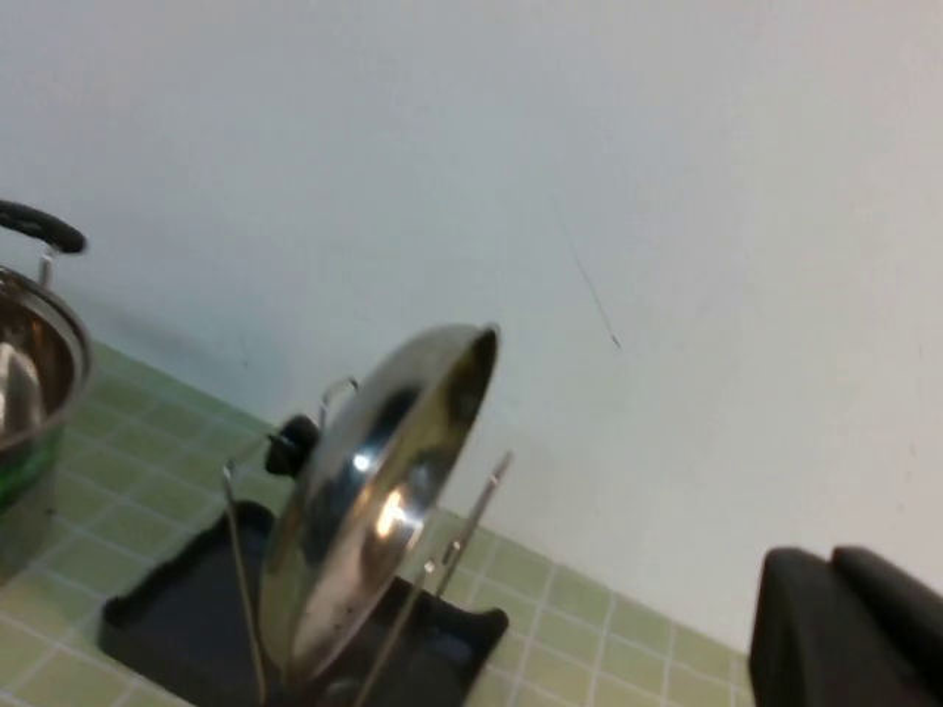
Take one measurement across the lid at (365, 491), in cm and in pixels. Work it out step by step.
True span ≈ 17.8 cm
Edges: (273, 660), (457, 326)
Span in the image = √((457 − 273)² + (660 − 326)²) = 381 px
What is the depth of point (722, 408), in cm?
60.6
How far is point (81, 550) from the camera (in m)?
0.546
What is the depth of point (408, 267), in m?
0.634
